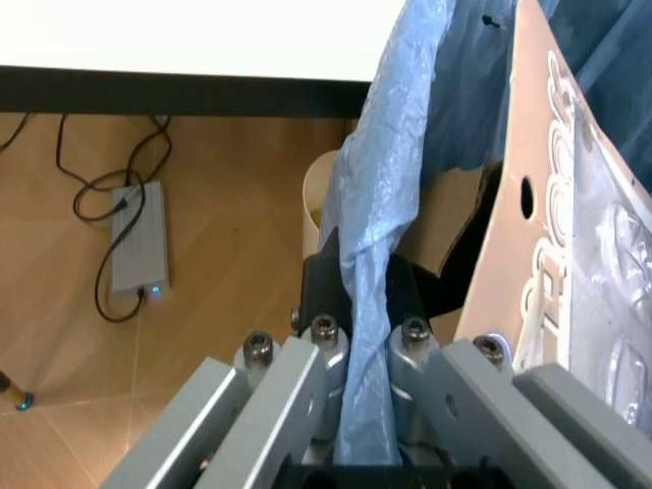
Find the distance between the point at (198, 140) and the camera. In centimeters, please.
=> 110.3 centimeters.
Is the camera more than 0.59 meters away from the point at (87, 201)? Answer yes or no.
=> Yes.
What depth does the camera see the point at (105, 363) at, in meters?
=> 0.821 meters.
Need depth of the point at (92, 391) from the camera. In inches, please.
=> 31.3 inches.
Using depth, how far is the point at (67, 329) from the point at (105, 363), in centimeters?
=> 12.0 centimeters.
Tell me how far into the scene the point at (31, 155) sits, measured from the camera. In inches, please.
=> 38.6 inches.
